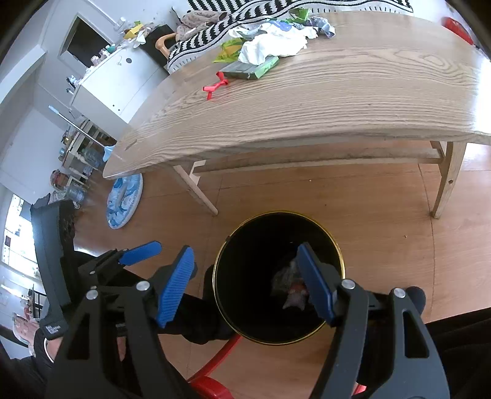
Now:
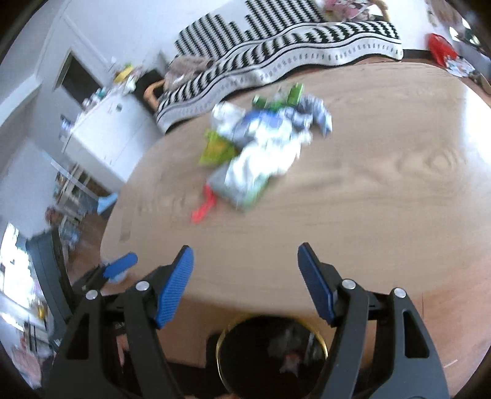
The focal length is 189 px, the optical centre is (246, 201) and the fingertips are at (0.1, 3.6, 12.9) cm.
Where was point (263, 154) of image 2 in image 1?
[273, 38]
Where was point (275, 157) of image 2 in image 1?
[284, 42]
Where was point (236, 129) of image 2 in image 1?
[250, 29]
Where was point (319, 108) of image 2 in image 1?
[324, 22]
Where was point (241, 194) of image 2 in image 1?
[254, 65]
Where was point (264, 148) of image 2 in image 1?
[275, 35]
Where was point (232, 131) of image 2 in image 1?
[246, 31]
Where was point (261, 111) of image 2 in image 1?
[272, 20]
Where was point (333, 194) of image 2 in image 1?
[338, 61]
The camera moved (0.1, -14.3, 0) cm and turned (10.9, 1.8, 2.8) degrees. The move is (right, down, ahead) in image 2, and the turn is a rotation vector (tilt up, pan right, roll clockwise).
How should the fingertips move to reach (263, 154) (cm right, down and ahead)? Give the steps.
In image 1: (273, 38)
Lens distortion: too large to triangulate
Estimated depth ≈ 24.6 cm
Right of the camera = (x − centre x) × depth ÷ focal length = (263 − 246) × 24.6 ÷ 189 = 2.2 cm
Down from the camera = (y − centre y) × depth ÷ focal length = (154 − 201) × 24.6 ÷ 189 = -6.1 cm
Offset = (right, down, depth) − fingertips = (2.2, -6.1, 24.6) − (0.1, 3.6, 12.9) = (2.1, -9.7, 11.7) cm
If I closed now, would that point be between the fingertips? no
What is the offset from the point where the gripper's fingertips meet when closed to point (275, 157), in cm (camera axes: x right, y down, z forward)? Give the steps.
In image 1: (284, 42)
Lens distortion: too large to triangulate
Estimated depth ≈ 25.0 cm
Right of the camera ≈ 4.0 cm
Down from the camera ≈ -5.9 cm
Offset = (right, down, depth) − fingertips = (4.0, -5.9, 25.0) − (0.1, 3.6, 12.9) = (3.9, -9.5, 12.1) cm
If I closed now, would that point be between the fingertips? no
